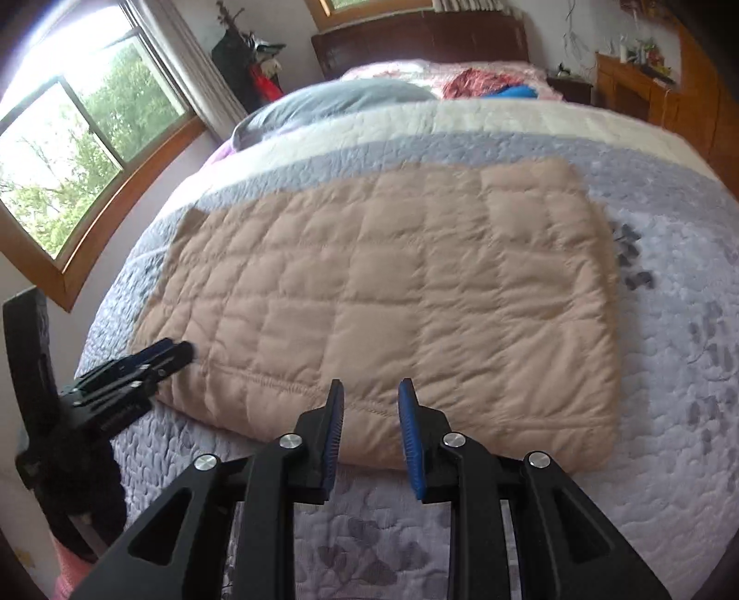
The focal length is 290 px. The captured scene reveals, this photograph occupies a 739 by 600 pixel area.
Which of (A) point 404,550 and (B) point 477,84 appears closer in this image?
(A) point 404,550

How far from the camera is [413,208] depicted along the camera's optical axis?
253mm

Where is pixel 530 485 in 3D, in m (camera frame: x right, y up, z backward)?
(0.044, -0.046, -0.056)

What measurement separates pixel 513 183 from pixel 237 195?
0.49 m

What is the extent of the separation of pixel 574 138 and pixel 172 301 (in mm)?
623

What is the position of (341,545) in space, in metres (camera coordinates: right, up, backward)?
(-0.021, -0.180, -0.164)

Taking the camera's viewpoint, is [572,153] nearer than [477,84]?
Yes

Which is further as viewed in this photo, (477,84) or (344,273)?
(477,84)

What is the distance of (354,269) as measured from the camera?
0.738ft

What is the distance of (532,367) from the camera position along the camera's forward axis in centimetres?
14.5

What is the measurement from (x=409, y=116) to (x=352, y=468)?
1.899 feet

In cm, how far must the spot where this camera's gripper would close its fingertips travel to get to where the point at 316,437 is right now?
5.0

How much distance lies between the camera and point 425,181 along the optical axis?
280 mm

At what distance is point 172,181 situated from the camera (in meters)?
1.33

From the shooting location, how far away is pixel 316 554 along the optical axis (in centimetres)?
16.4

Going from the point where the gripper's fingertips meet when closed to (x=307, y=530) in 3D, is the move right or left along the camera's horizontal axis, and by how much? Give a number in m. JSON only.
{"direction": "left", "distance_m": 0.050}

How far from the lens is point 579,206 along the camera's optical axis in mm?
196

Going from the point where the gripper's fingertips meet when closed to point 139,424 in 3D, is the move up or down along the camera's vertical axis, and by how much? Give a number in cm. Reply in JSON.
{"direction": "down", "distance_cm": 12.2}

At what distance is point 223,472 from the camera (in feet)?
0.21

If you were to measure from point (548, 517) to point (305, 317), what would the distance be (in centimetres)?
19.2

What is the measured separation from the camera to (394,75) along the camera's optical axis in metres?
1.54

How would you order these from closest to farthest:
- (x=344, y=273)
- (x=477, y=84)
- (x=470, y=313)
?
(x=470, y=313), (x=344, y=273), (x=477, y=84)

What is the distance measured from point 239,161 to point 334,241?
590 mm

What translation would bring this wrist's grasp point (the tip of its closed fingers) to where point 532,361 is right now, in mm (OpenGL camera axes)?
(98, 8, -18)

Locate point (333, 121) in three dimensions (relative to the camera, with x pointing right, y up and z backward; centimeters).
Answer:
(-8.1, 46.1, -55.7)

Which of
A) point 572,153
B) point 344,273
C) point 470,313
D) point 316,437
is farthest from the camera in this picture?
point 572,153

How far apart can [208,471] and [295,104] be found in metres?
1.10
